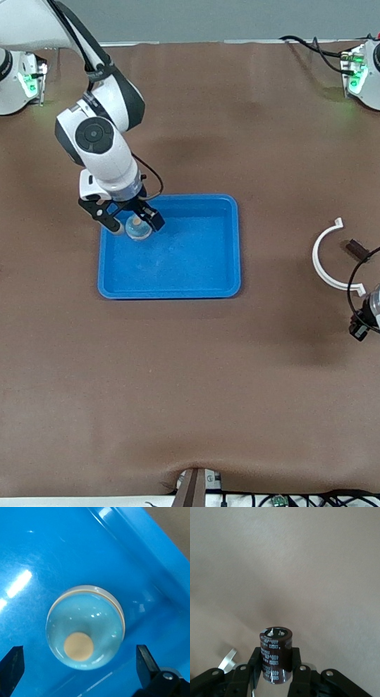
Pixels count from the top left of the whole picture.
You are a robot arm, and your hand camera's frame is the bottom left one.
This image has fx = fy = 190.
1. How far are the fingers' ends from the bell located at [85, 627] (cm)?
4.6 cm.
